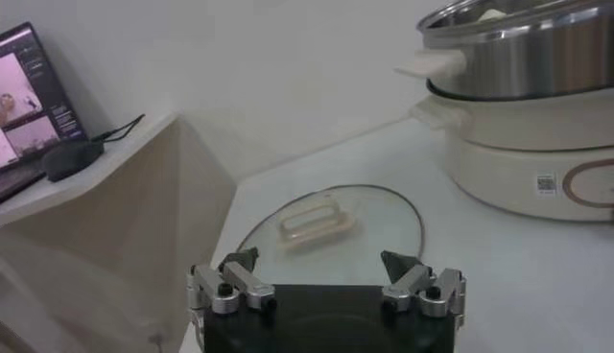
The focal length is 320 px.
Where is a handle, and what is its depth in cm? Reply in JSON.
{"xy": [436, 62], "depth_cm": 31.8}
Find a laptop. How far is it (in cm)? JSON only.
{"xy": [39, 122], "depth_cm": 64.1}
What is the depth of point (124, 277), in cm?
89.2
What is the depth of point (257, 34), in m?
0.626
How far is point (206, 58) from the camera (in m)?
0.644
